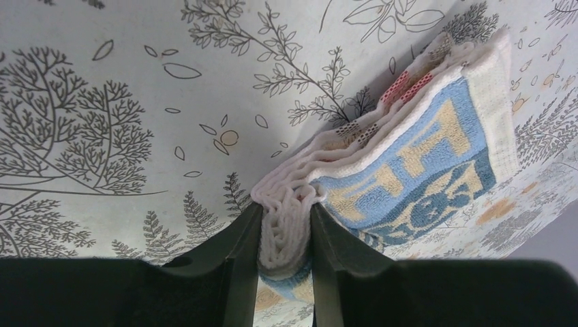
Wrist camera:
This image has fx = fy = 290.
1. teleop check: sideways distance from claw to the cloth at x=422, y=156? [meters]
0.07 m to the right
2. If we only count the gripper's forward direction, how far is the cloth at x=422, y=156 from the fingertips? [meters]
0.02 m
